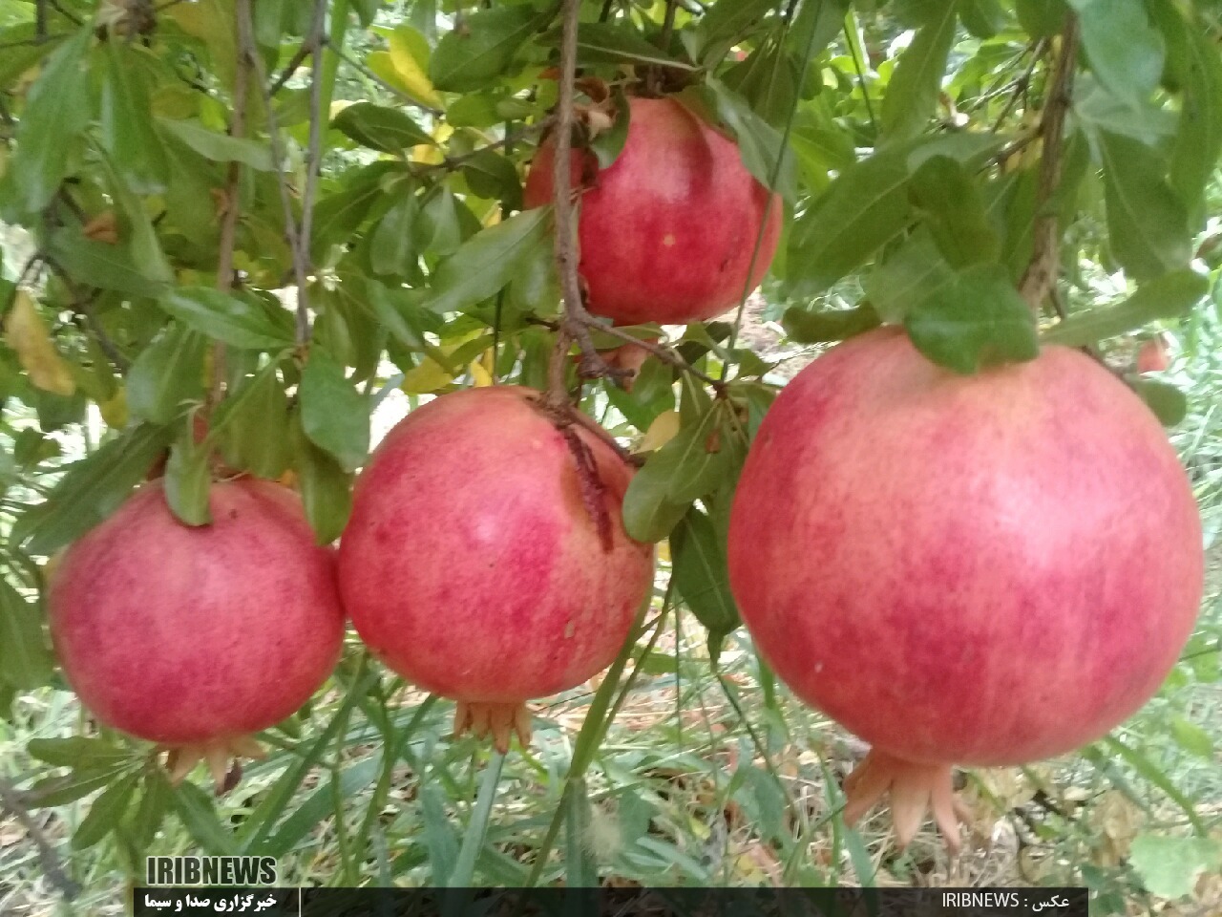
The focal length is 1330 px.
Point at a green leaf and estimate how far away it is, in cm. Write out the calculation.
Pixel: (1133, 309)
Opposite edges: (1047, 343), (1209, 282)
Apparent span = sqrt((1209 - 1047)**2 + (343 - 282)**2) = 173 px
Physical span ~ 3.7 cm
Distance from the camera = focal length * physical span / apparent span = 1330 * 3.7 / 173 = 28.4 cm
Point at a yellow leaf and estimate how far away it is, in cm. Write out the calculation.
Pixel: (412, 70)
Opposite edges: (392, 31), (435, 108)
Apparent span = sqrt((435 - 392)**2 + (108 - 31)**2) = 88 px
Physical span ~ 3.4 cm
Distance from the camera = focal length * physical span / apparent span = 1330 * 3.4 / 88 = 51.4 cm
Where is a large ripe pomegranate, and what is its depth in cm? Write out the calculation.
Pixel: (963, 560)
Opposite edges: (736, 505), (1194, 615)
Apparent span = sqrt((1194 - 736)**2 + (615 - 505)**2) = 471 px
Physical span ~ 9.7 cm
Distance from the camera = focal length * physical span / apparent span = 1330 * 9.7 / 471 = 27.4 cm
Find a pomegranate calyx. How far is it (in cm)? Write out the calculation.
Pixel: (906, 796)
Opposite edges: (848, 776), (967, 820)
Apparent span = sqrt((967 - 848)**2 + (820 - 776)**2) = 127 px
Physical span ~ 3.0 cm
Distance from the camera = focal length * physical span / apparent span = 1330 * 3.0 / 127 = 31.4 cm
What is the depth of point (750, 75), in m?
0.46
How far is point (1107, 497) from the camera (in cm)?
26.9
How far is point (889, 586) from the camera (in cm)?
26.8
